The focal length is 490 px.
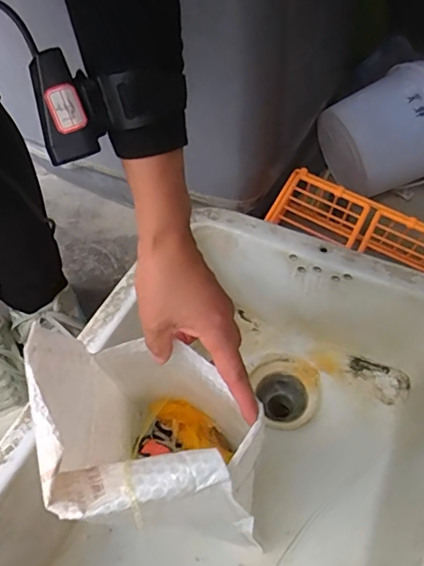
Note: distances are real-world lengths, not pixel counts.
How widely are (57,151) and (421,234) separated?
0.55 m

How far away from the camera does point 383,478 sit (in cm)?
59.1

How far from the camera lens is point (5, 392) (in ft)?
2.11

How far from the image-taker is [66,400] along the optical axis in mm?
373

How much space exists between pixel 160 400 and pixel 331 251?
0.26m

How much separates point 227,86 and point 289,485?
491 mm

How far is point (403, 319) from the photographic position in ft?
1.94

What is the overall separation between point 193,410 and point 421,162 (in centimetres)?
54.3

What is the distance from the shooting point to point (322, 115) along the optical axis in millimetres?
853

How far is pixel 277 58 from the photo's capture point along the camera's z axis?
24.61 inches

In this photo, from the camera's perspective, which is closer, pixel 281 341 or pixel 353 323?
pixel 353 323

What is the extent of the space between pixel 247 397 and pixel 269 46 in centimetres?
44.6

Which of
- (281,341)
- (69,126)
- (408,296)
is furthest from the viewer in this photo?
(281,341)

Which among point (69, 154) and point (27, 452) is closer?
point (69, 154)

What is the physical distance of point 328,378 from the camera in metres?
0.68

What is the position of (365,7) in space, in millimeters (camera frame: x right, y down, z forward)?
(300, -537, 929)

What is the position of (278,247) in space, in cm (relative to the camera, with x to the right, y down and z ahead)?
(8.1, -4.4, 60.2)

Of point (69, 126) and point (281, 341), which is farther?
point (281, 341)

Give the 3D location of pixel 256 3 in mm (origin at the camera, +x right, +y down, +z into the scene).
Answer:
(50, -316, 541)

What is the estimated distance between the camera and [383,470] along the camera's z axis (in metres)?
0.60

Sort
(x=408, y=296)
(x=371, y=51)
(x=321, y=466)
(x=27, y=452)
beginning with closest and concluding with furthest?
(x=27, y=452) → (x=408, y=296) → (x=321, y=466) → (x=371, y=51)

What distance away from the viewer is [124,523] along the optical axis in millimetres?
568

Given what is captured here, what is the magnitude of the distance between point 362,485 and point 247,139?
1.510ft
